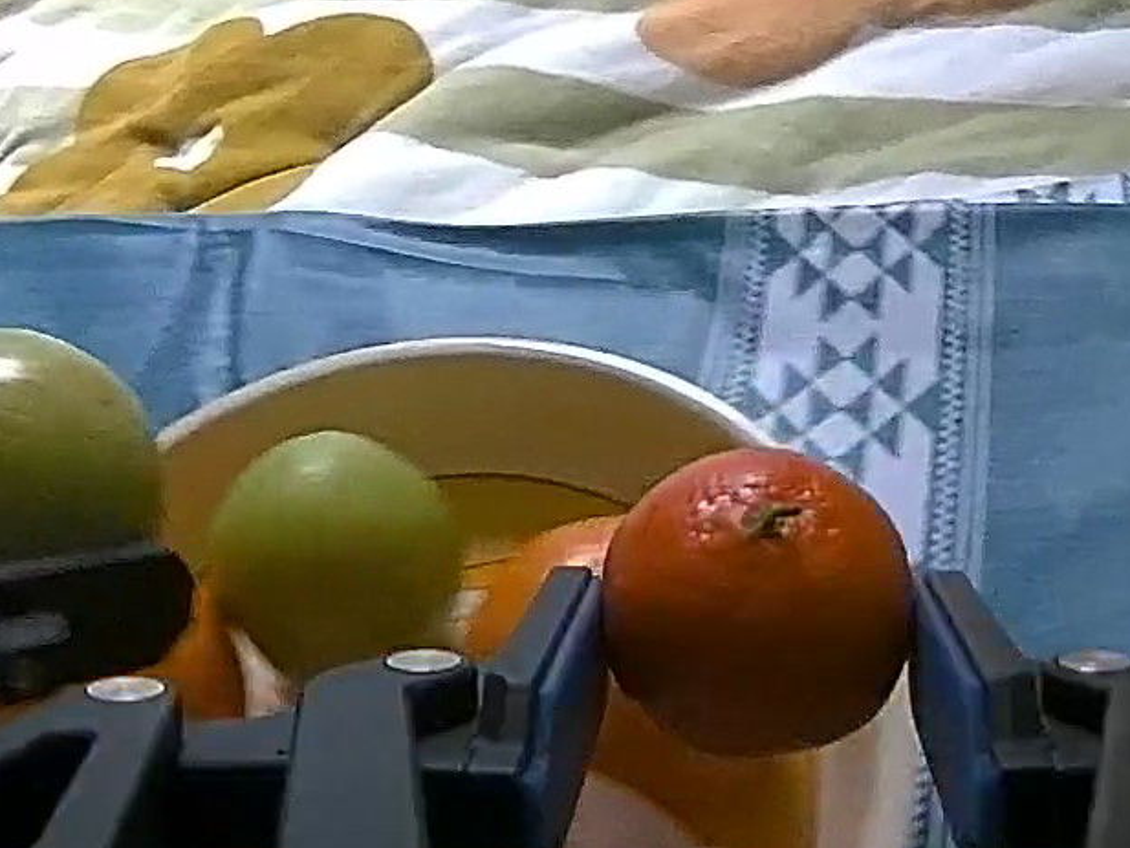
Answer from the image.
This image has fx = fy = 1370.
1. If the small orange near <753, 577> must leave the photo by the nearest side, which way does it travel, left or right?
right
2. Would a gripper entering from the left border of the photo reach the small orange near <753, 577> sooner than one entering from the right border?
no
